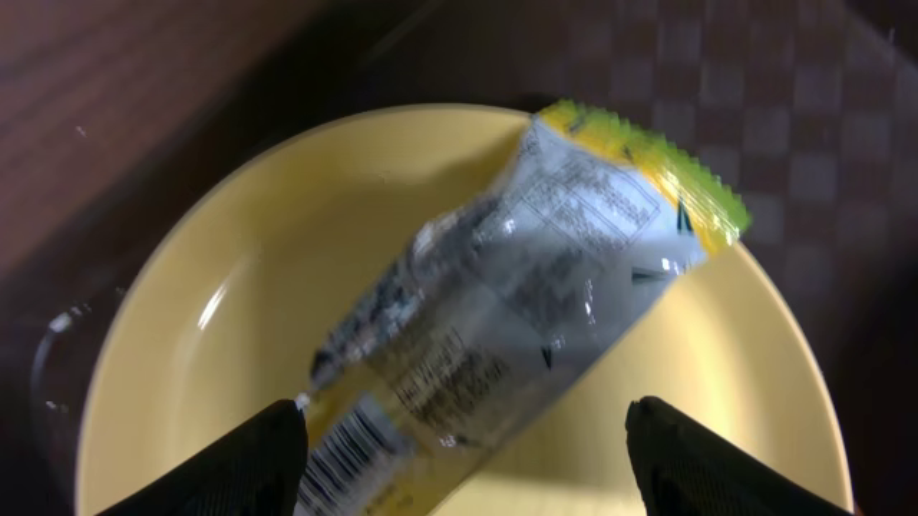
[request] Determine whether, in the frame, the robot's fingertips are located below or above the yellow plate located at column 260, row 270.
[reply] In the frame, the robot's fingertips are below the yellow plate located at column 260, row 270.
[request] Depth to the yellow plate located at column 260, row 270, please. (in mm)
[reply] The yellow plate located at column 260, row 270 sits 135 millimetres from the camera.
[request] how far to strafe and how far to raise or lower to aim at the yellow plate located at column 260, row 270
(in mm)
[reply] To line the gripper up with the yellow plate located at column 260, row 270, it should move 58 millimetres to the left and 10 millimetres up.
